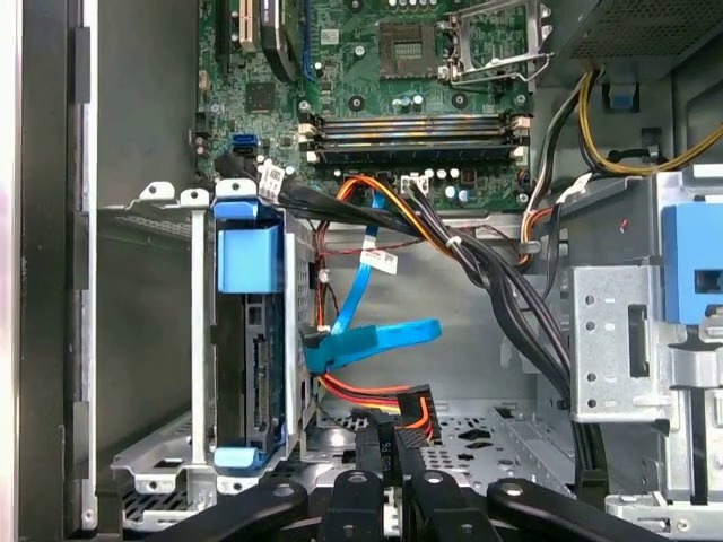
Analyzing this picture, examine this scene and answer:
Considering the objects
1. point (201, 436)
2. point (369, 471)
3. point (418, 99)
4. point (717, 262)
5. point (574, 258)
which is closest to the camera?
point (369, 471)

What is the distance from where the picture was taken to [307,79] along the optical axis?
0.321 metres

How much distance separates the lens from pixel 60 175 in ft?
0.574

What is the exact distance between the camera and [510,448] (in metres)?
0.258

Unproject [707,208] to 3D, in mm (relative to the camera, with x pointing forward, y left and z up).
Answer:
(164, -130, 25)

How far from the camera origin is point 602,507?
0.166 metres

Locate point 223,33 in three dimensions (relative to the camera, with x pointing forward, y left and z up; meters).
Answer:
(0.326, 0.100, 0.178)

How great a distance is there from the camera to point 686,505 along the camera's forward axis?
0.169 meters

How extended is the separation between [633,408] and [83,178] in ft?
0.779

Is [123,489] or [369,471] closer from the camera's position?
[369,471]

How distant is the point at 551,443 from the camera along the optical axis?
268 millimetres

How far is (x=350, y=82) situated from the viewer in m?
0.330

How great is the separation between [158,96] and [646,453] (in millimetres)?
322

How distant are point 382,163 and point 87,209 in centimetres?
19.4

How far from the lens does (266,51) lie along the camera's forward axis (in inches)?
10.62

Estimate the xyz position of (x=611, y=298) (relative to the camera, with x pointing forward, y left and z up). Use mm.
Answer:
(174, -99, -9)

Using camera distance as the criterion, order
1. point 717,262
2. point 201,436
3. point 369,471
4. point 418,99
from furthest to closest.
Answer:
point 418,99, point 201,436, point 717,262, point 369,471

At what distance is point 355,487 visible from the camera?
0.357 ft

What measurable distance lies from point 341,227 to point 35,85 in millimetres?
203

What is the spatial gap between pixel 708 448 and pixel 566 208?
131mm

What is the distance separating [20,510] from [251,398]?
0.313ft

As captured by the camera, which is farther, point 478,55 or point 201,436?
point 478,55
